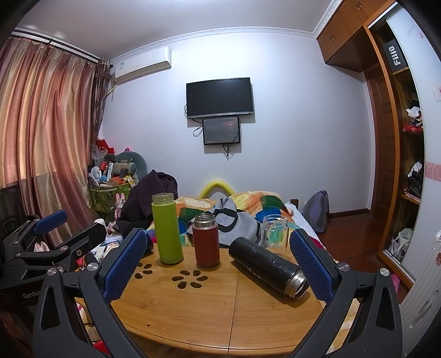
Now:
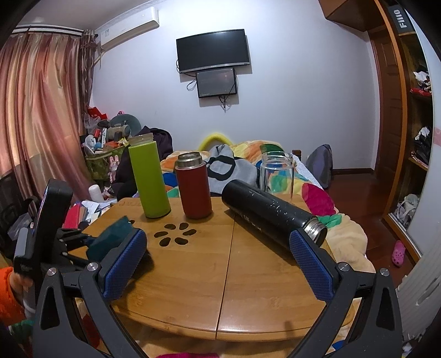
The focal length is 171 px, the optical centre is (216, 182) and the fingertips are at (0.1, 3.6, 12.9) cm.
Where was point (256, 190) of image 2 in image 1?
[257, 247]
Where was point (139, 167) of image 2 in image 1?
[160, 221]
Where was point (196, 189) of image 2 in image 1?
[208, 245]
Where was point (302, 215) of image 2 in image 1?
[292, 267]
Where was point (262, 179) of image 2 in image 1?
[261, 231]
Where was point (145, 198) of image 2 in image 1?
[163, 247]
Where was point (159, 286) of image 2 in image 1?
[181, 318]
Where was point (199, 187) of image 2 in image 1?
[211, 243]
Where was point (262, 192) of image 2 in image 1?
[262, 249]
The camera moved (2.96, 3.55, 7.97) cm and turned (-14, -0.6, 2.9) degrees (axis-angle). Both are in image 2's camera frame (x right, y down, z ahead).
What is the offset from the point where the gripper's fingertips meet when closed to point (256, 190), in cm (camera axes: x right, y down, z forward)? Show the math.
Match in image 1: (257, 247)
Lens distortion: too large to triangulate
Estimated depth ≈ 29.8 cm
Right of the camera ≈ 7.1 cm
Down from the camera ≈ 1.3 cm
Offset = (right, down, depth) - fingertips = (7.1, 1.3, 29.8) - (0.1, 3.6, 12.9) = (7.0, -2.3, 16.9) cm
Is that point where the fingertips would close? no
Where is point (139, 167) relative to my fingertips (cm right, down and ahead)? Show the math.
Match in image 1: (160, 221)
Lens distortion: too large to triangulate
Estimated depth ≈ 32.3 cm
Right of the camera ≈ -15.6 cm
Down from the camera ≈ -3.2 cm
Offset = (right, down, depth) - fingertips = (-15.6, -3.2, 32.3) - (0.1, 3.6, 12.9) = (-15.7, -6.8, 19.4) cm
Is that point where the fingertips would close? no
